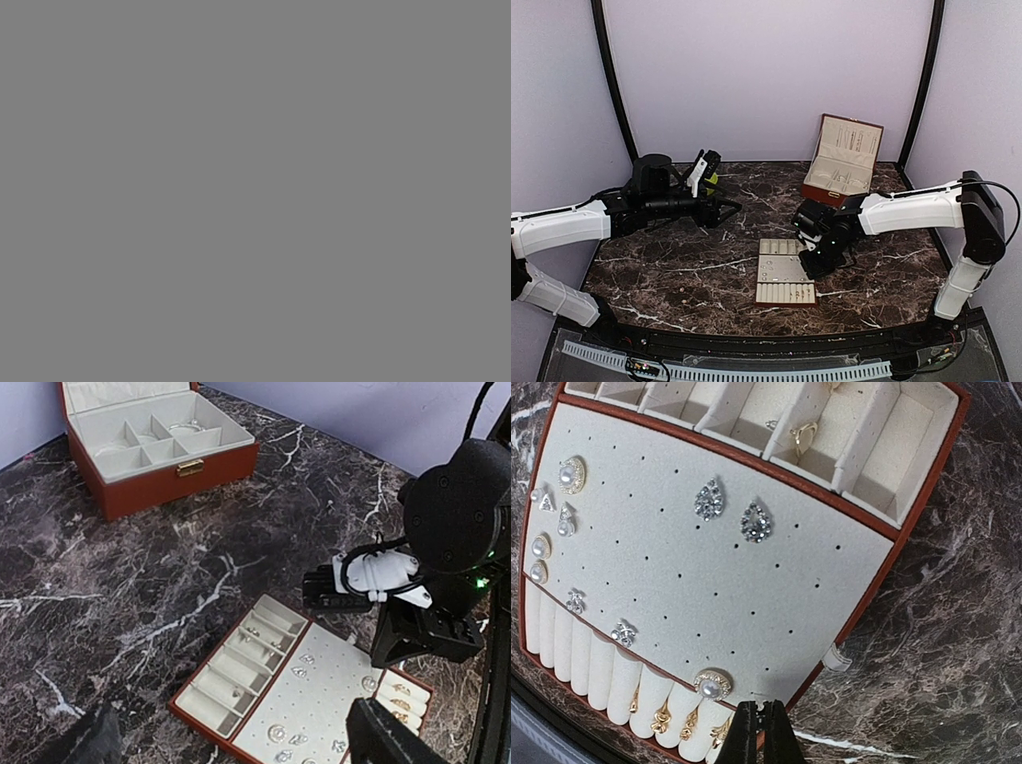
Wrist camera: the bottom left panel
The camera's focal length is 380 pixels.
what sideways move puts the gripper in line with the tray at (322, 670)? (Unit: cm) Roughly is fine.
=> 9 to the right
If the hand keeps moving straight where it points, how far until the fingertips are level with the tray at (322, 670)? (Unit: cm) Roughly is fine. Leave out the unit.
=> 18
